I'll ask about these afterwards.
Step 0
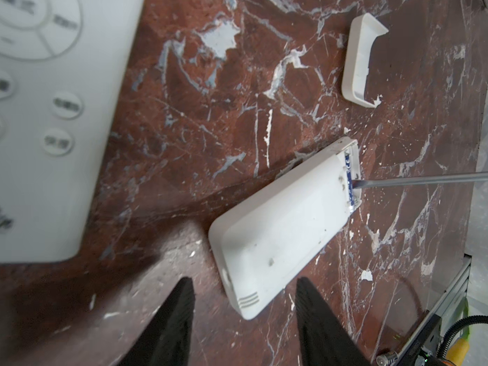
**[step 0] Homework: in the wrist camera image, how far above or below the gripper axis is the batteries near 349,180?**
up 1 mm

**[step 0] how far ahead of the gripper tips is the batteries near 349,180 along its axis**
about 76 mm

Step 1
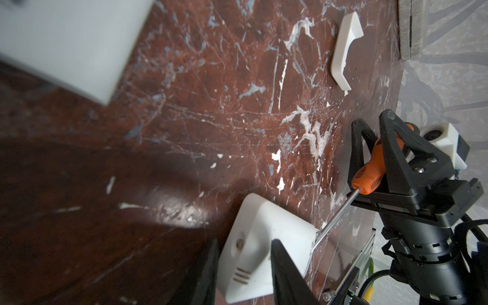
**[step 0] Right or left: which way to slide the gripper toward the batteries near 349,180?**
right

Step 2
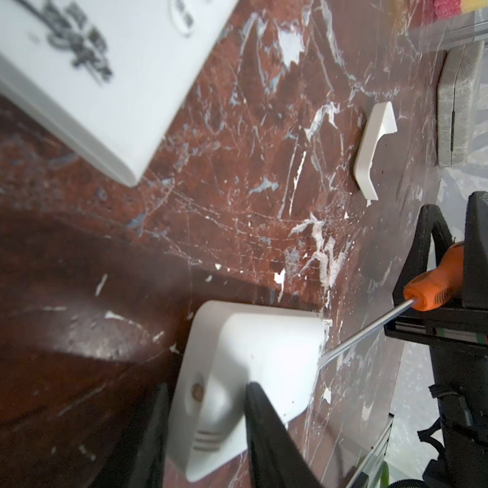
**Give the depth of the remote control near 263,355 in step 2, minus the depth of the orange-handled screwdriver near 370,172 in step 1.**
-94 mm

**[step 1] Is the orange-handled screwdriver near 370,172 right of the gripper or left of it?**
right

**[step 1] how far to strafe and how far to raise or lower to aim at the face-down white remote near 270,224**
right 16 mm; up 9 mm

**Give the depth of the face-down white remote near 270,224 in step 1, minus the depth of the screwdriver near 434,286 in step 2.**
-102 mm

